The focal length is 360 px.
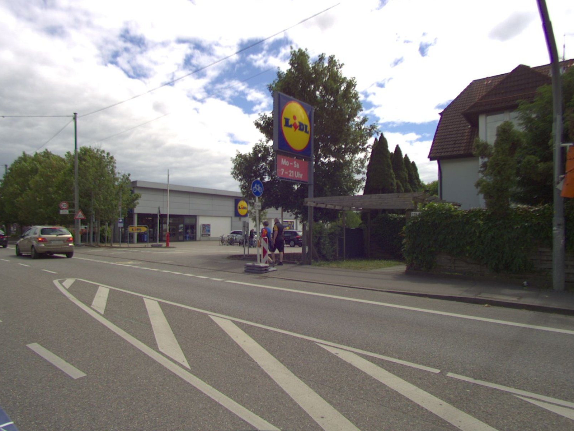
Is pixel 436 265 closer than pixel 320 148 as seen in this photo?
Yes

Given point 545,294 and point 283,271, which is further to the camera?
point 283,271

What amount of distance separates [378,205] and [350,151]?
3.23 metres

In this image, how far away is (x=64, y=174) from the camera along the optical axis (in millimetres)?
31090

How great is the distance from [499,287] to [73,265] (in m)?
14.4

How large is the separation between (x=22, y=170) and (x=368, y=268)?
4182 centimetres

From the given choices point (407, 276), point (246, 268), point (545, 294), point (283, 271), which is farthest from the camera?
point (246, 268)

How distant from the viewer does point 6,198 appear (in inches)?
1506

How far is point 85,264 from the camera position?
14.1 meters

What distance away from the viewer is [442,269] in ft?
35.9

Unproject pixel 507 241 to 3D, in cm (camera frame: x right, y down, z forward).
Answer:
(577, 66, 988)

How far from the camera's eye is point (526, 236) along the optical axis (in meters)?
9.56

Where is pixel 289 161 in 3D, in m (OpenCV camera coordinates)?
(0.09, -2.39, 16.17)

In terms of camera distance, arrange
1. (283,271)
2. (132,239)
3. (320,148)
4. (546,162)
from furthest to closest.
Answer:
(132,239), (320,148), (283,271), (546,162)

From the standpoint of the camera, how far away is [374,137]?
1948 cm

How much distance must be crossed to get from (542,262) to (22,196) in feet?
152

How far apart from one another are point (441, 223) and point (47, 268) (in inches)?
517

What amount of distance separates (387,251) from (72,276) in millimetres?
14121

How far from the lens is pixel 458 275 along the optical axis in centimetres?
1063

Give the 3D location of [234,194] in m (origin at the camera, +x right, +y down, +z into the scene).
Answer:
(-7.53, -2.86, 50.62)

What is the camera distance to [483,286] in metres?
9.18

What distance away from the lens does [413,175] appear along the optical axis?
2109cm

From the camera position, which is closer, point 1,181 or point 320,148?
point 320,148
